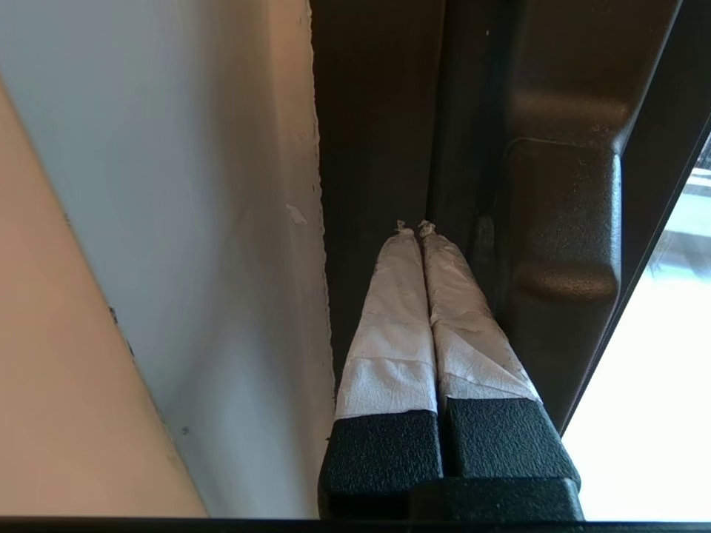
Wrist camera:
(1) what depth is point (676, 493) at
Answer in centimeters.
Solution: 110.3 centimeters
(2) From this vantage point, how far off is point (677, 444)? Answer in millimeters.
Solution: 1191 millimeters
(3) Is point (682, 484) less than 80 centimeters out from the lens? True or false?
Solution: false
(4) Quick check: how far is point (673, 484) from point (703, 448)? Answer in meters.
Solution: 0.148 meters
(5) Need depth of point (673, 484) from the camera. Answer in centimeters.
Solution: 111.8 centimeters
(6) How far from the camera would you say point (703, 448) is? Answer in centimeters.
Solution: 117.7 centimeters
